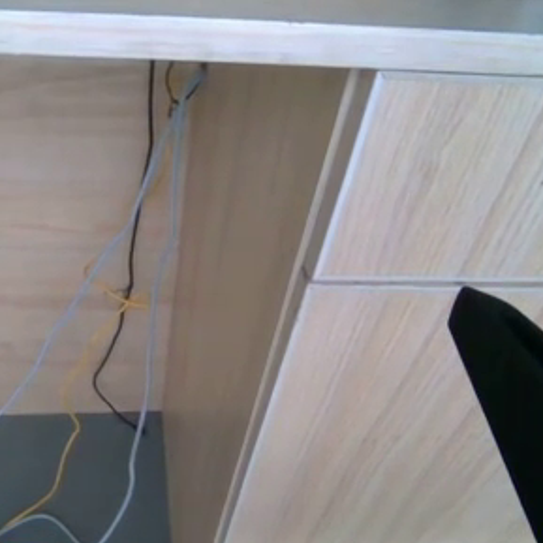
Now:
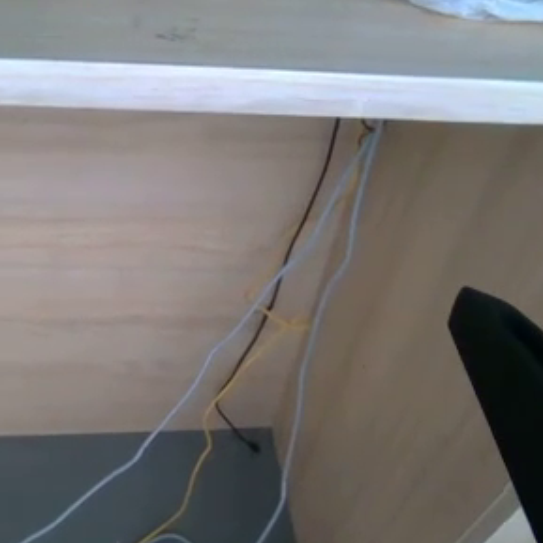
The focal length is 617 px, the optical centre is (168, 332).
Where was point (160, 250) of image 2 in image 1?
[6, 229]
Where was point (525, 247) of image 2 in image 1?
[246, 211]
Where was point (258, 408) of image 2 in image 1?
[140, 391]
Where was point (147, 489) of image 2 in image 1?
[24, 470]
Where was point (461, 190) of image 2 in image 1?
[222, 159]
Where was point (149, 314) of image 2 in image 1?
[9, 294]
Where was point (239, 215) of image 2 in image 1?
[78, 193]
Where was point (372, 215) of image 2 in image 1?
[192, 190]
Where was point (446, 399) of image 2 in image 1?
[219, 369]
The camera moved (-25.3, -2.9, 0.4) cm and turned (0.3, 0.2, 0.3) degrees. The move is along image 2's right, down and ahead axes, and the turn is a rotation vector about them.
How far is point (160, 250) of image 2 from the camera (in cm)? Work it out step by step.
Same point in image 1: (6, 229)
Lens distortion: small
Corrected for the turn = (6, 229) rotated by (-0.3, -0.2, -0.3) degrees = (3, 233)
Parallax in x = 3 - 160 = -157 px
Pixels from centre = 3 - 168 = -165 px
Depth = (focal length * move right - pixels from centre * move ahead) / parallax = (617 * (-25.3) - (-165) * 0.4) / (-157) = (-15610.1 - (-66)) / (-157) = -15544.1 / (-157) = 99.0 cm
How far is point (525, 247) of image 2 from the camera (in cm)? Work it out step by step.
Same point in image 1: (246, 211)
Lens distortion: small
Corrected for the turn = (246, 211) rotated by (-0.3, -0.2, -0.3) degrees = (243, 214)
Parallax in x = 243 - 525 = -282 px
Pixels from centre = 243 - 168 = 75 px
Depth = (focal length * move right - pixels from centre * move ahead) / parallax = (617 * (-25.3) - 75 * 0.4) / (-282) = (-15610.1 - 30) / (-282) = -15640.1 / (-282) = 55.5 cm
